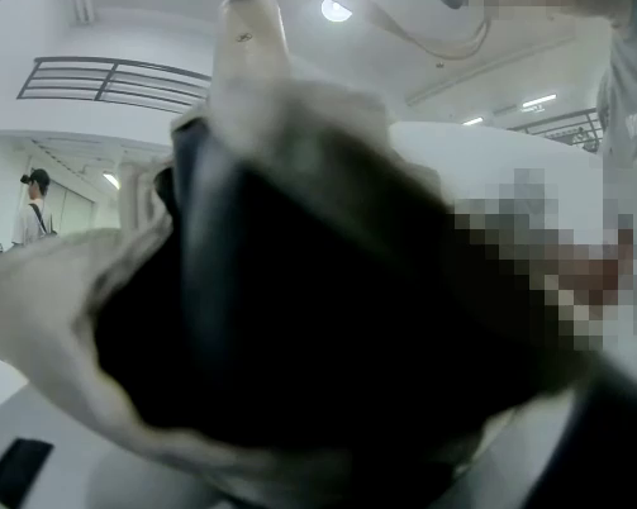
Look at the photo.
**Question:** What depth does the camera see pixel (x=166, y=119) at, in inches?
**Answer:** 57.4 in.

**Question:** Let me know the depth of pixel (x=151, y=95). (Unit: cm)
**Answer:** 135.8 cm.

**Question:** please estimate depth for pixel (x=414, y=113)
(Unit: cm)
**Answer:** 469.1 cm.

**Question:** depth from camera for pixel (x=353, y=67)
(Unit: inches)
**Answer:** 122.2 in.

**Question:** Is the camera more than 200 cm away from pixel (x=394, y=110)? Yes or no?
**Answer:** Yes.

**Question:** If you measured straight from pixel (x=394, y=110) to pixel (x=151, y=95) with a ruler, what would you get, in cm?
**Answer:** 538.0 cm.

